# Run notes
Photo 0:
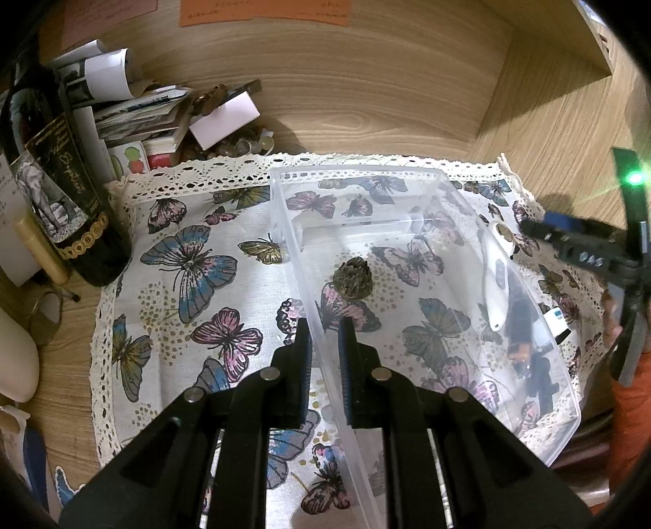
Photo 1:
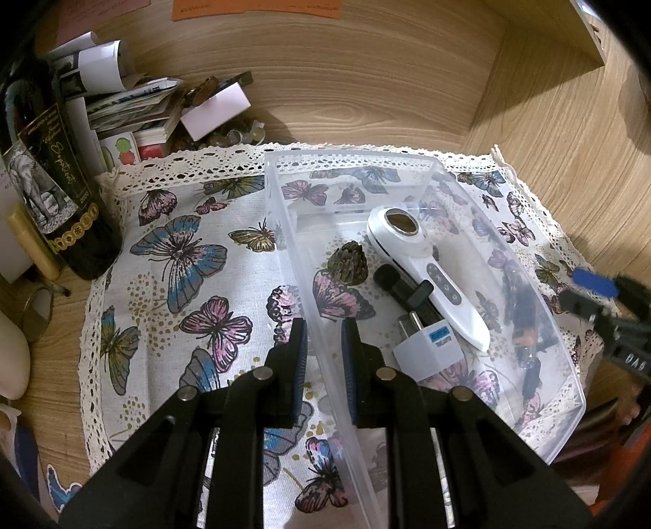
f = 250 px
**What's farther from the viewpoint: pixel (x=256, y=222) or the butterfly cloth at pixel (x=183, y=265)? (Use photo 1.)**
pixel (x=256, y=222)

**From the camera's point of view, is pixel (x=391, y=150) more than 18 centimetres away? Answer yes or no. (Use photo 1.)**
yes

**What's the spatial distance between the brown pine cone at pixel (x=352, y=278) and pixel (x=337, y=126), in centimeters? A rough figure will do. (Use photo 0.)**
26 centimetres

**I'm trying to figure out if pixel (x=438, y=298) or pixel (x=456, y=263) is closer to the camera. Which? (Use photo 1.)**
pixel (x=438, y=298)

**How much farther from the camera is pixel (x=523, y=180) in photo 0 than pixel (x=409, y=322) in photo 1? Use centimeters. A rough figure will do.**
15 centimetres

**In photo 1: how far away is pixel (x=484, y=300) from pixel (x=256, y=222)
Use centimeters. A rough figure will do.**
23 centimetres

